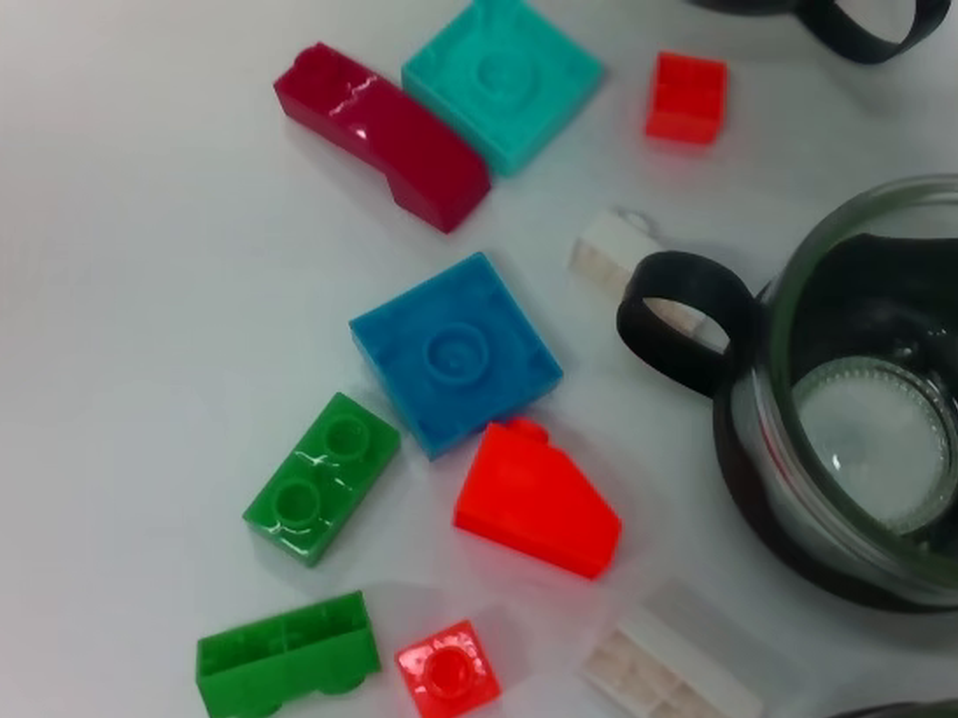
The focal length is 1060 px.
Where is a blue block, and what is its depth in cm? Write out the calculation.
Location: (457, 358)
Endpoints: (388, 395), (521, 312)
Size in the image = sqrt((521 - 388)**2 + (395 - 312)**2) = 157 px
True size ~ 3.3 cm
Depth = focal length * true size / size in the image = 1060 * 3.3 / 157 = 22.3 cm
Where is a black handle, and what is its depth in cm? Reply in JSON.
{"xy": [694, 281], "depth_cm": 19.6}
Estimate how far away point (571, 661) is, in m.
0.207
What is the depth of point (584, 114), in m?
0.243
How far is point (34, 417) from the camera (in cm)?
21.3
